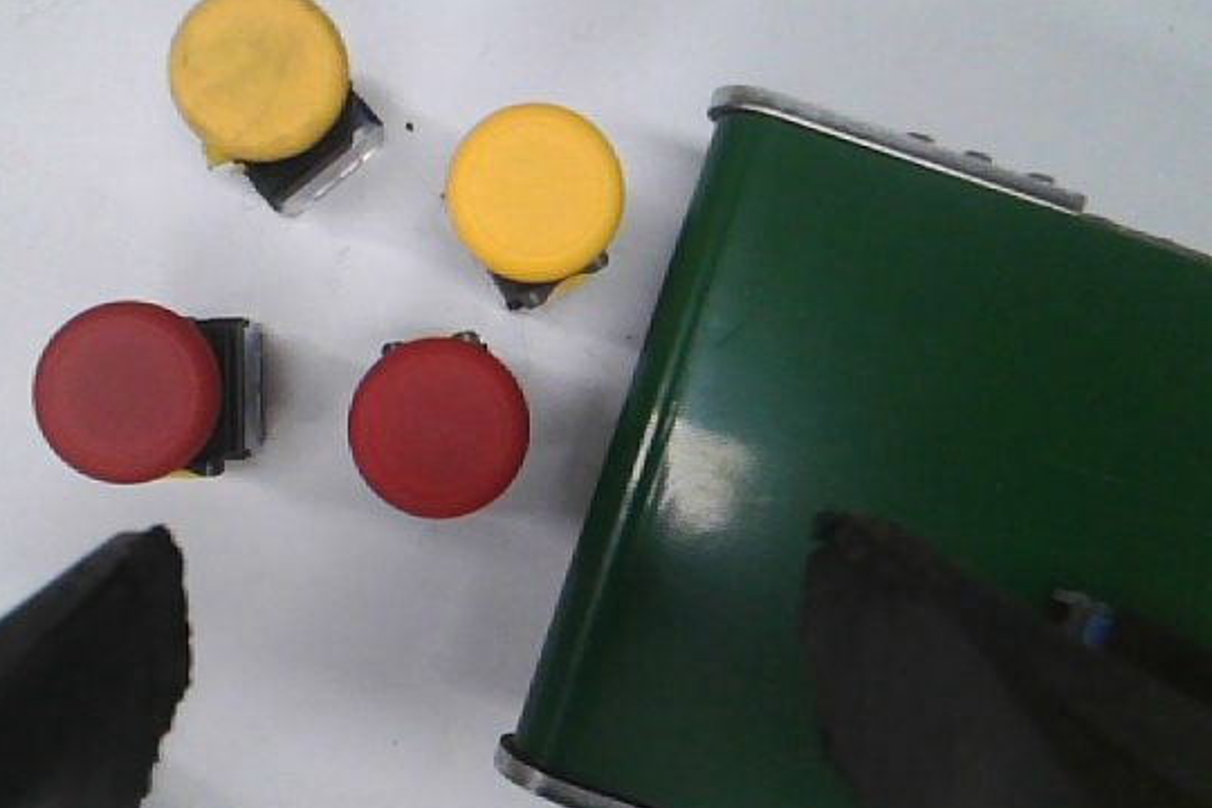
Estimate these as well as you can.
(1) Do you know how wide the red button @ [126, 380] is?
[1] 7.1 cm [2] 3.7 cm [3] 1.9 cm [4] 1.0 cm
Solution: [2] 3.7 cm
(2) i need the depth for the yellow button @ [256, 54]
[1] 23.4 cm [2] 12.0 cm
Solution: [1] 23.4 cm
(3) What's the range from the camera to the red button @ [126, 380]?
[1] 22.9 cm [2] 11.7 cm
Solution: [1] 22.9 cm
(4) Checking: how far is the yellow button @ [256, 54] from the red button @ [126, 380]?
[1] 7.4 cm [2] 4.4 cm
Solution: [1] 7.4 cm
